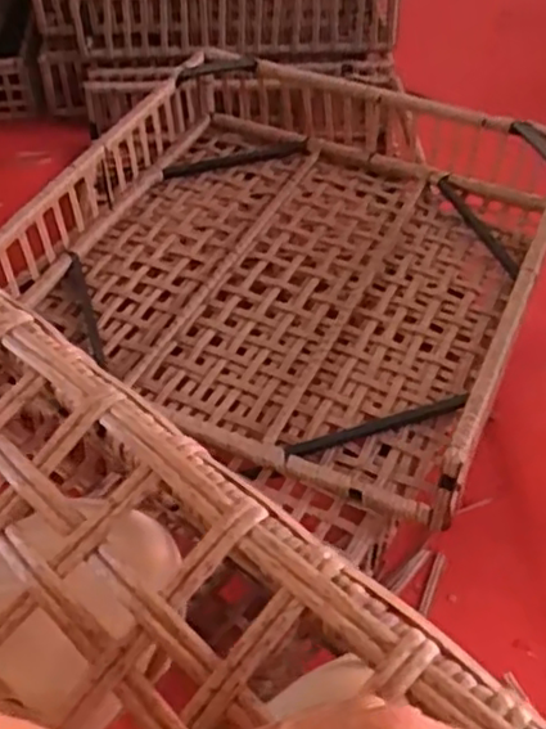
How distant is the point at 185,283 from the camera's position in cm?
115.8

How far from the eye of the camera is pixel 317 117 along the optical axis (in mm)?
1667

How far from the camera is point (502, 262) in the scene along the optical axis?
119.8 centimetres

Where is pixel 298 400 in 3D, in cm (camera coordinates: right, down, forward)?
(3.3, 4.6, 101.6)

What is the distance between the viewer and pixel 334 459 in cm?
95.6

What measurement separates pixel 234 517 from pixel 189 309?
32.68 inches

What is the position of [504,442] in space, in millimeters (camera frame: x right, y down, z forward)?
(331, 112, 1143)

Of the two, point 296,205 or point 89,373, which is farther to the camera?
point 296,205

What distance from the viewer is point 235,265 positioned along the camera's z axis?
46.66 inches

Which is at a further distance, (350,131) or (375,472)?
(350,131)

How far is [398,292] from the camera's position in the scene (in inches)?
45.32

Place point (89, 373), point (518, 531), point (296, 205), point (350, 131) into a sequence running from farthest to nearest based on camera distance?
point (350, 131) > point (296, 205) > point (518, 531) > point (89, 373)

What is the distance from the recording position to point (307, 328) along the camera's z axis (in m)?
1.102

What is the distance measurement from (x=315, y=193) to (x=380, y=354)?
35.3 centimetres

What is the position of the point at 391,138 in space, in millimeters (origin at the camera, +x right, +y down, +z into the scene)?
(198, -378, 1350)

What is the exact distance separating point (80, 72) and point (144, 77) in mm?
163

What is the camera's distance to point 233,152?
1.380 m

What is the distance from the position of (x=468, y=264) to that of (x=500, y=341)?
12.81 inches

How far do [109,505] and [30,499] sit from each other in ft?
0.125

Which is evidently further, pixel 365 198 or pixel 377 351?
pixel 365 198

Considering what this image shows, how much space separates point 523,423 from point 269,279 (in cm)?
42.6

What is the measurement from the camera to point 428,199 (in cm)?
129.0

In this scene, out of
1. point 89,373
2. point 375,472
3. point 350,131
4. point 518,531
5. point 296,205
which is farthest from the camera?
point 350,131
